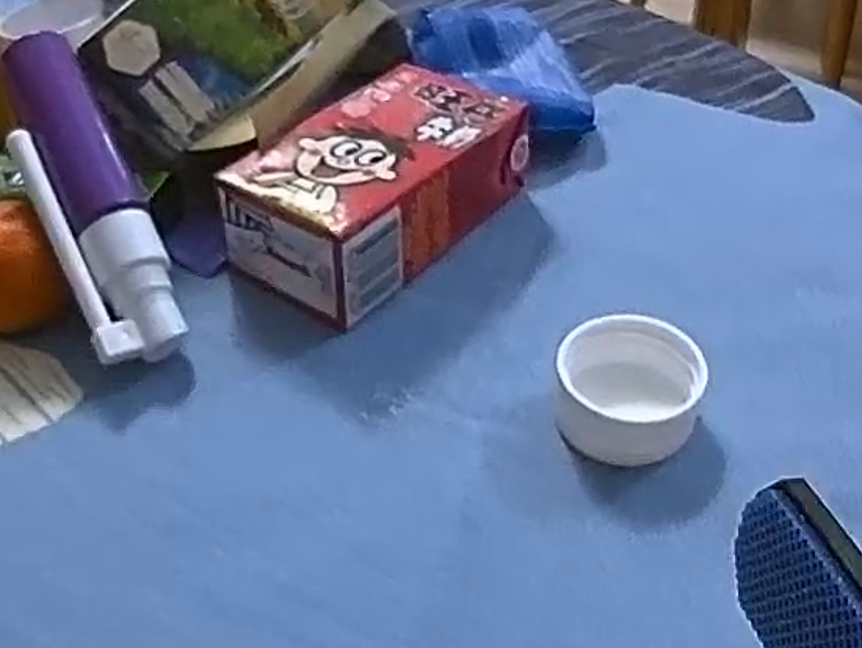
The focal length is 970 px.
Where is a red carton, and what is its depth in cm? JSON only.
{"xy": [373, 189], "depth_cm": 25.9}
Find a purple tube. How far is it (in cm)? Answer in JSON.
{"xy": [43, 76], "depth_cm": 27.8}
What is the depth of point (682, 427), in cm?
20.5
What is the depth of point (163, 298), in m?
0.252
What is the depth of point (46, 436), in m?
0.229
